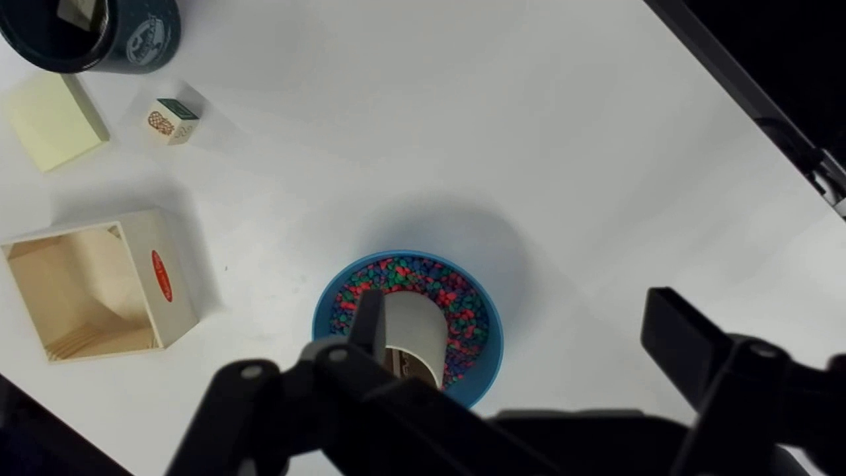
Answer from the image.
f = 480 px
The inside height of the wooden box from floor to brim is 2 inches.
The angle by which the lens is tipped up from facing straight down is 18 deg.
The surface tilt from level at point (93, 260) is 3 deg.
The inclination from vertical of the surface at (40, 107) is 88 deg.
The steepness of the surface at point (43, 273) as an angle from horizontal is 87 deg.
